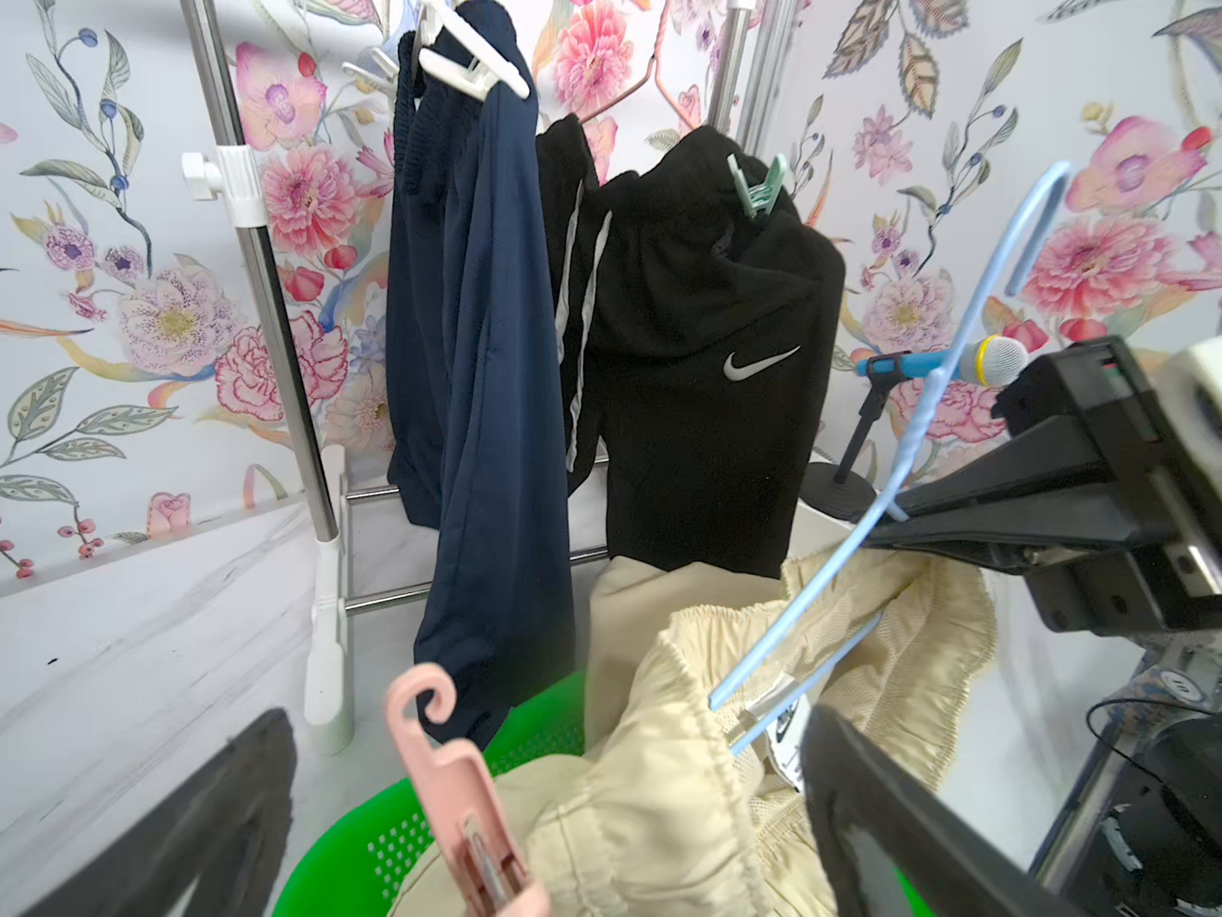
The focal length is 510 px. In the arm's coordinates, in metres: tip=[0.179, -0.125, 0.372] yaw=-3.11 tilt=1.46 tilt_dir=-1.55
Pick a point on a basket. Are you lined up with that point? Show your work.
Basket: at (346, 880)
Spot straight below the gripper: (537, 851)
Gap right in the image ≈ -0.106 m
Gap up in the image ≈ 0.073 m, ignoring height (the point only appears below the landing spot because of the viewpoint)
Image right, in the arm's axes = (cos(yaw), sin(yaw)) = (cos(-3.11), sin(-3.11)) = (-1.000, -0.032)
Image up, in the arm's axes = (-sin(yaw), cos(yaw)) = (0.032, -1.000)
Move = gap right × image right + gap up × image up = -0.106 × (-1.000, -0.032) + 0.073 × (0.032, -1.000) = (0.108, -0.070) m
Goal = tip + move = (0.179, -0.125) + (0.108, -0.070) = (0.287, -0.195) m
Distance to move = √(0.108² + (-0.070)²) = 0.129 m
Lined up (within 0.02 m)? 0.129 ≥ 0.02, so no
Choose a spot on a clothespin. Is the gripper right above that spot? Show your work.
Clothespin: at (758, 199)
Spot straight below the gripper: (537, 851)
Gap right in the image ≈ 0.147 m
Gap up in the image ≈ 0.349 m
Image right, in the arm's axes = (cos(yaw), sin(yaw)) = (cos(-3.11), sin(-3.11)) = (-1.000, -0.032)
Image up, in the arm's axes = (-sin(yaw), cos(yaw)) = (0.032, -1.000)
Move = gap right × image right + gap up × image up = 0.147 × (-1.000, -0.032) + 0.349 × (0.032, -1.000) = (-0.136, -0.354) m
Goal = tip + move = (0.179, -0.125) + (-0.136, -0.354) = (0.043, -0.479) m
Distance to move = √((-0.136)² + (-0.354)²) = 0.379 m
Lined up (within 0.02 m)? 0.379 ≥ 0.02, so no
